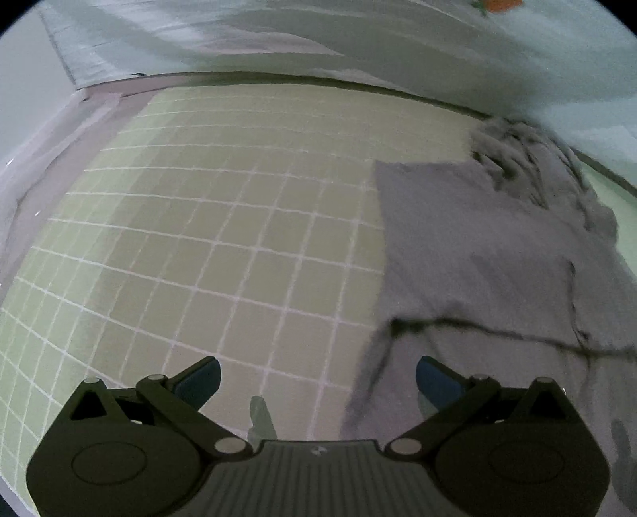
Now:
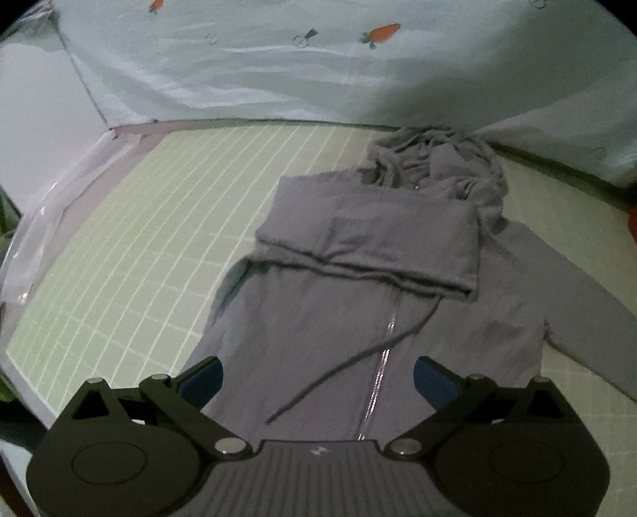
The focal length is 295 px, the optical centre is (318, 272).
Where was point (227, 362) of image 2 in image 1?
hidden
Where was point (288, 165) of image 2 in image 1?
[368, 146]
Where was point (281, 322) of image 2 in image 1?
hidden
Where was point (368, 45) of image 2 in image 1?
[479, 11]
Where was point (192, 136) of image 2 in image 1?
[196, 94]
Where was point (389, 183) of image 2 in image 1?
[522, 197]
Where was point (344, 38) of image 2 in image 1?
out of view
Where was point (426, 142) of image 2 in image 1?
[515, 137]
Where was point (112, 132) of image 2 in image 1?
[82, 93]
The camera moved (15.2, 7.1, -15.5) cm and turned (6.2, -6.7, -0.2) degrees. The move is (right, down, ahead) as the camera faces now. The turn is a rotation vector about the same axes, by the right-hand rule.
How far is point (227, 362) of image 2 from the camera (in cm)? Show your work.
Match in image 1: hidden, so can't triangulate
Depth ≈ 26.9 cm
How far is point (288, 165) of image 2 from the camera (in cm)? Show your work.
Match in image 1: (368, 146)
Lens distortion: too large to triangulate
Depth ≈ 48.6 cm
